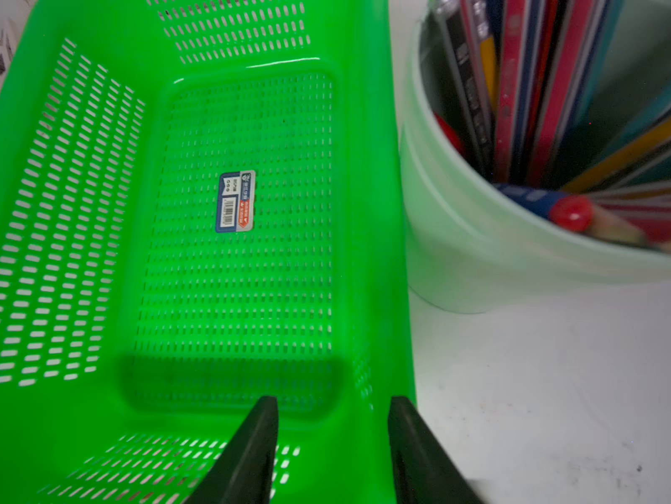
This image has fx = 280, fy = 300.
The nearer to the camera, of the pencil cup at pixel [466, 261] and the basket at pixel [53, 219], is the pencil cup.
